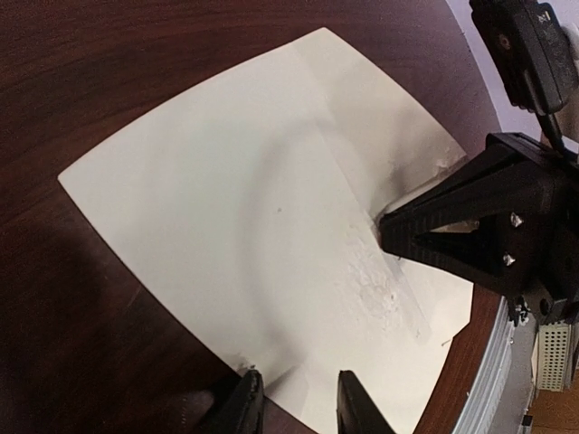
Input: Between the spot at pixel <71, 97> and the spot at pixel <536, 223>, what's closest to the camera? Answer in a sentence.
Output: When the spot at pixel <71, 97> and the spot at pixel <536, 223> are compared by distance to the camera, the closer is the spot at pixel <71, 97>.
Input: Estimate how far the spot at pixel <235, 52> lies from the spot at pixel <115, 287> in the physical scene. Measure in centimetres. Answer in a sentence.
Output: In the real scene, the spot at pixel <115, 287> and the spot at pixel <235, 52> are separated by 9.3 centimetres, point to point.
Input: Of the spot at pixel <421, 32> and the spot at pixel <235, 52>, which sits deeper in the scene? Answer in a sentence.
Output: Of the spot at pixel <421, 32> and the spot at pixel <235, 52>, the more remote from the camera is the spot at pixel <421, 32>.
Input: I need to know: is the spot at pixel <115, 287> over 10 centimetres from the camera? (yes/no)
Output: No
Input: Along the viewing direction, how far away is the spot at pixel <349, 300> (centimetres)? Answer in a sentence.
Output: The distance from the camera to the spot at pixel <349, 300> comes out to 12.6 centimetres.
Input: Compute the depth of the spot at pixel <53, 212> in camera coordinates. Measure in centimetres. Answer in a sentence.
Output: From the viewpoint of this photo, the spot at pixel <53, 212> is 6.2 centimetres away.
